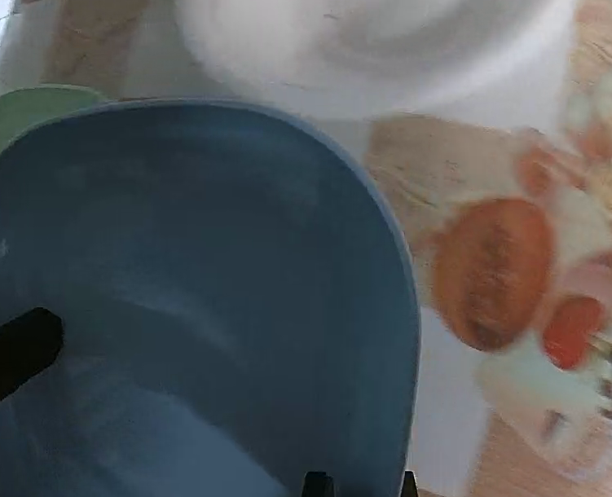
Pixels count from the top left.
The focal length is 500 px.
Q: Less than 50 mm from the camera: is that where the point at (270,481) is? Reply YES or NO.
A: NO
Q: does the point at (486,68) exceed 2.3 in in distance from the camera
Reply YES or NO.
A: YES
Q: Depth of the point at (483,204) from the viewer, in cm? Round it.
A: Looks like 13 cm.
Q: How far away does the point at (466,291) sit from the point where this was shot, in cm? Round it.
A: 13 cm, roughly.
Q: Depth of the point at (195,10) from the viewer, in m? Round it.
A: That's 0.16 m.
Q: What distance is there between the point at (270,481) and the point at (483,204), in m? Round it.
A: About 0.09 m.
